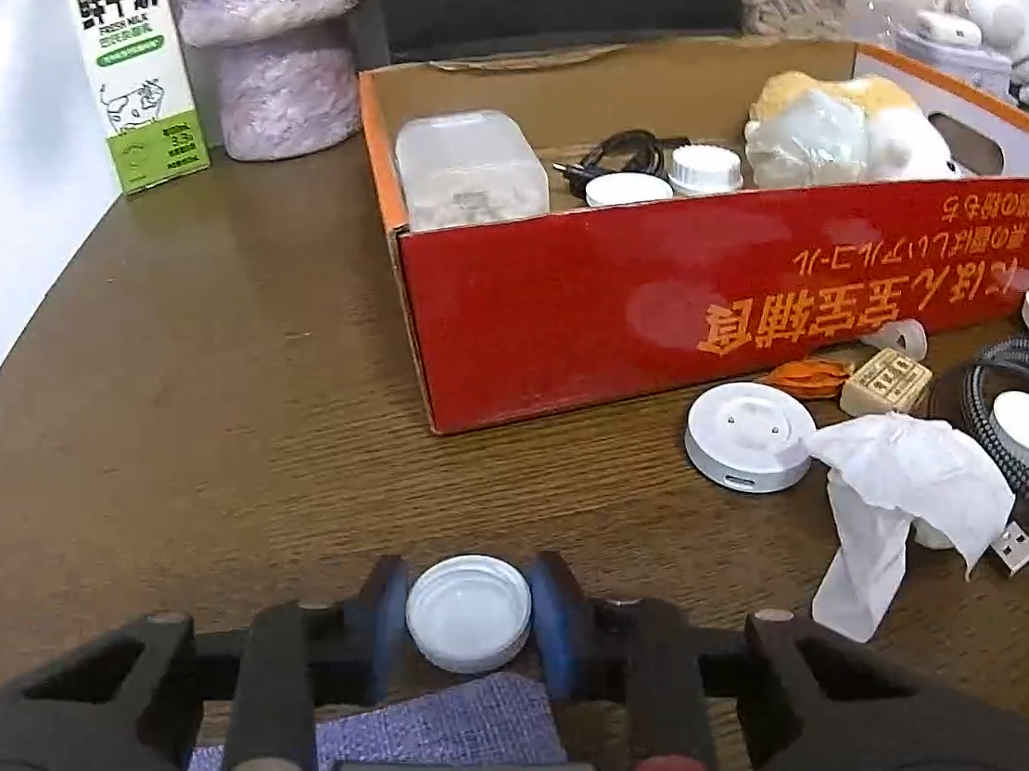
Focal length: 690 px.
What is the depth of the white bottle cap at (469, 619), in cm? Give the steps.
Actual size ≈ 2.8 cm
Endpoints: (469, 554), (469, 676)
Size in the image = 676 − 554 = 122 px
Depth = focal length × actual size / size in the image = 690 × 2.8 / 122 = 15.8 cm
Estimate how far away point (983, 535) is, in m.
0.142
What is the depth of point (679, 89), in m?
0.374
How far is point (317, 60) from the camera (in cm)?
42.8
